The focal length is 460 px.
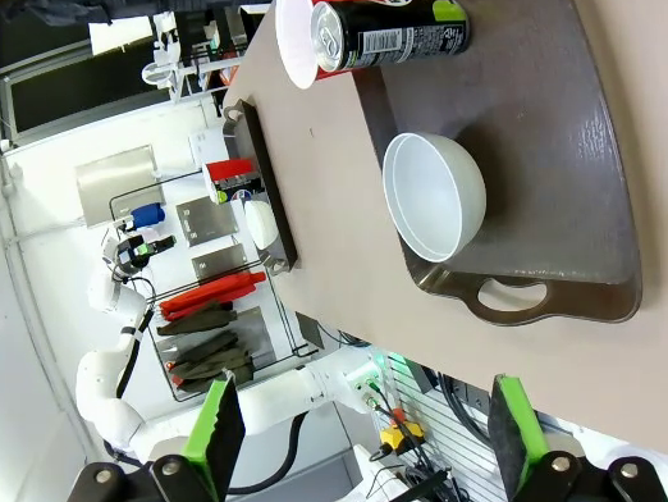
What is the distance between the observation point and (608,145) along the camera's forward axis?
257 millimetres

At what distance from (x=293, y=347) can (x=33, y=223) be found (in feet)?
9.415

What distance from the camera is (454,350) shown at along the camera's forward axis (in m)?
0.519

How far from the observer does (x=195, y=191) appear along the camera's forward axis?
14.026 feet

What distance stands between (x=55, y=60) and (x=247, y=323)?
3.296 metres

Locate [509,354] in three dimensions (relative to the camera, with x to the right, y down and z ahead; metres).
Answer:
(0.172, 0.101, 0.426)

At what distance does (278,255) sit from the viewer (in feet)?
3.576

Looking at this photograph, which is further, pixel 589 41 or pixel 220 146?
pixel 220 146

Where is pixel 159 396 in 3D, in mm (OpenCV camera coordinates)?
(-1722, 1407, 4185)

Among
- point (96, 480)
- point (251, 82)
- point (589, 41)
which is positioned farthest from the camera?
point (251, 82)

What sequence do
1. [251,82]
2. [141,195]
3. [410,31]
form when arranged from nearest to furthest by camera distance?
1. [410,31]
2. [251,82]
3. [141,195]

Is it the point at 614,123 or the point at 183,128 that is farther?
the point at 183,128

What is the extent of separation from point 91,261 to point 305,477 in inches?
128.34

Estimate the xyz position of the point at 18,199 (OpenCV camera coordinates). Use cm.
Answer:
(-300.3, -50.1, 369.4)

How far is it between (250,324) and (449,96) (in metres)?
4.322

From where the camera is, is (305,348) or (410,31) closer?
(410,31)

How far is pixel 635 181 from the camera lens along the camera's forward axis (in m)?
0.247

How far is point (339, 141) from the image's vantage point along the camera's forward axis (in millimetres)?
622

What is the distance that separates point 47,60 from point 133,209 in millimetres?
1805

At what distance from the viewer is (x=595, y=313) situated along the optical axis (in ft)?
0.924

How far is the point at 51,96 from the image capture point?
378.3 cm

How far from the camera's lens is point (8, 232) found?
350.6 centimetres

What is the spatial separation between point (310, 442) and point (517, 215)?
198.78 inches
